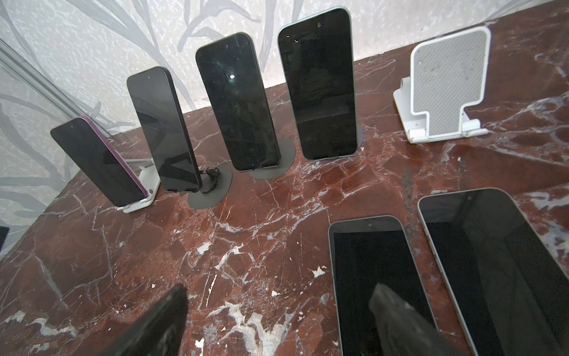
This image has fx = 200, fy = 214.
Suppose I mirror this picture across its vertical axis. Would the purple-edged phone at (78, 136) then appear on the right or left?
Answer:
right
Hit the purple-edged phone sideways toward the farthest side edge of the frame. Which way is that, left or right?
Answer:
right
